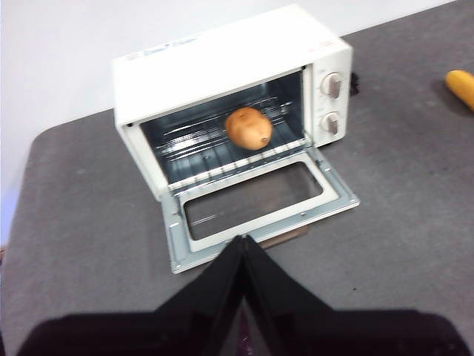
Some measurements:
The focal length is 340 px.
<question>Could you tell me the width of the open oven at (221, 59)?</question>
<answer>14.2 inches</answer>
<question>Measure the width of the potato at (249, 128) from the image.</question>
<answer>3.1 inches</answer>
<question>I'm trying to figure out if the table at (81, 222) or the open oven at (221, 59) is closer to the camera. Which?</question>
<answer>the open oven</answer>
